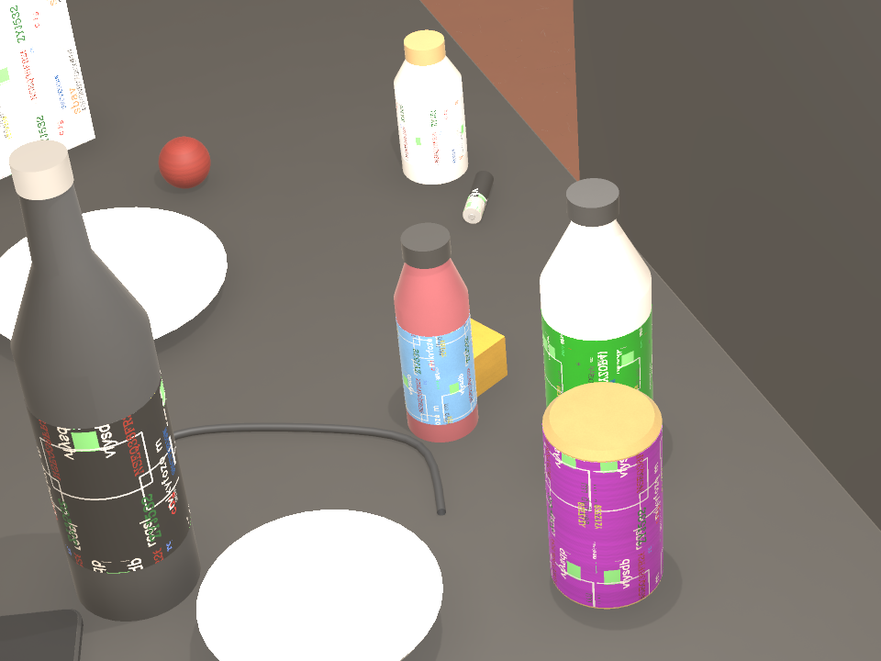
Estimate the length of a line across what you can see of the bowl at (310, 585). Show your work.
Physical size ≈ 13.9 cm
Endpoints: (201, 585), (441, 585)
Apparent size = 441 - 201 = 240 px
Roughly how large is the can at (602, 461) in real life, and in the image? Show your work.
Physical size ≈ 13.2 cm
Endpoints: (602, 382), (604, 608)
Apparent size = √((604 - 602)² + (608 - 382)²) = 226 px
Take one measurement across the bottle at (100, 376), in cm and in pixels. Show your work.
Physical size ≈ 7.4 cm
Endpoints: (24, 397), (158, 362)
Apparent size = √((158 - 24)² + (397 - 362)²) = 138 px
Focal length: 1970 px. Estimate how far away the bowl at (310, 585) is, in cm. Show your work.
Depth = focal length × physical size / apparent size = 1970 × 13.9 / 240 = 114.1 cm
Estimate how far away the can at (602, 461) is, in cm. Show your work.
Depth = focal length × physical size / apparent size = 1970 × 13.2 / 226 = 115.1 cm
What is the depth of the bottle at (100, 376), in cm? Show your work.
Depth = focal length × physical size / apparent size = 1970 × 7.4 / 138 = 105.6 cm
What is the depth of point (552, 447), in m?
1.075
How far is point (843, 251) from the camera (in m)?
1.709
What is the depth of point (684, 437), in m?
1.247
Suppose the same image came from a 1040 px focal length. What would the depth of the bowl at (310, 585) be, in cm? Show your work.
Depth = focal length × physical size / apparent size = 1040 × 13.9 / 240 = 60.2 cm
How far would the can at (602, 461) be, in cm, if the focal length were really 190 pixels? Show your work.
Depth = focal length × physical size / apparent size = 190 × 13.2 / 226 = 11.1 cm
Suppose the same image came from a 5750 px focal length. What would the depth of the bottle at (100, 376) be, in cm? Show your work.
Depth = focal length × physical size / apparent size = 5750 × 7.4 / 138 = 308.3 cm
